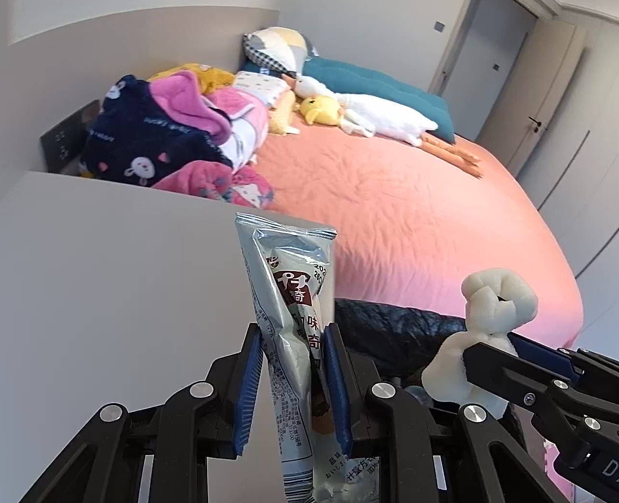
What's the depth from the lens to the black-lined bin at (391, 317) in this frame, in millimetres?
425
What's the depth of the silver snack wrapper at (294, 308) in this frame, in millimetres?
113
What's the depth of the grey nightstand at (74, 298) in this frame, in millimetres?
212
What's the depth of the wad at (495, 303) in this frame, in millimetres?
119
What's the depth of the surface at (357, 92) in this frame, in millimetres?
1519
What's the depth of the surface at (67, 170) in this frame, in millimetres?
403
